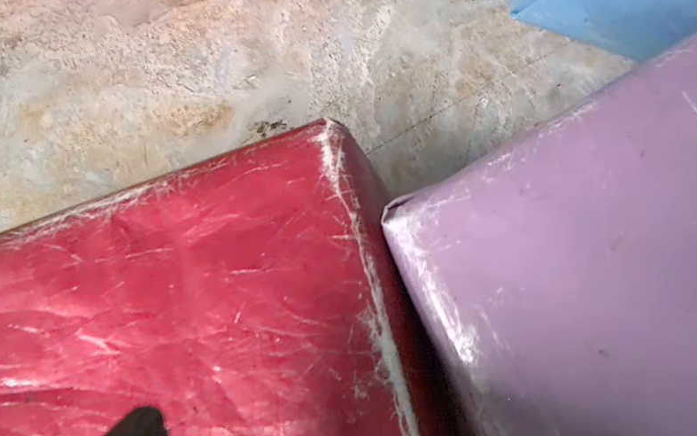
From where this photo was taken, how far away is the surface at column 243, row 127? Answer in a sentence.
It's about 25.0 cm away.
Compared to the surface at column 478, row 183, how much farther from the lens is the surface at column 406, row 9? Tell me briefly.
Roughly 10.5 cm farther from the camera.
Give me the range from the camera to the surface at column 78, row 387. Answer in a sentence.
The depth is 15.3 cm.
